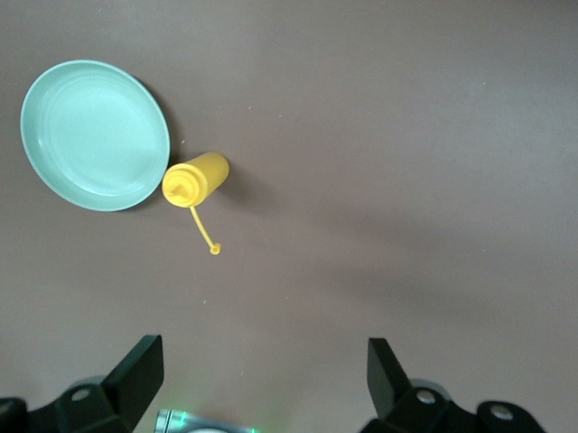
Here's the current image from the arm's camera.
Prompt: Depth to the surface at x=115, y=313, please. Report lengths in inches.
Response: 22.6 in.

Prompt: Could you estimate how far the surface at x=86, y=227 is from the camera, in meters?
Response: 0.531 m.

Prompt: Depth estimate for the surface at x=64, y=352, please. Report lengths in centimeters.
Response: 59.9 cm.

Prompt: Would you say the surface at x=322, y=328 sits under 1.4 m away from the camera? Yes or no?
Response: Yes.

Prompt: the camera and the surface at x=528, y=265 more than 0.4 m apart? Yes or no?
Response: Yes.

